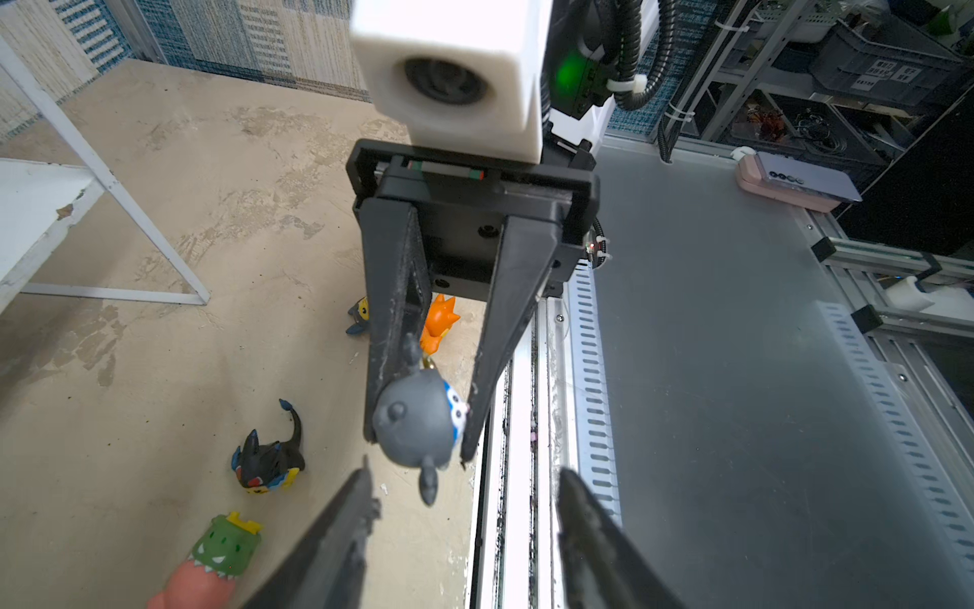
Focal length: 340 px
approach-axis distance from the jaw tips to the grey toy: 0.6 inches
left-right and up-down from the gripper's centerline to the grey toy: 0.5 inches to the left, 0.5 inches up
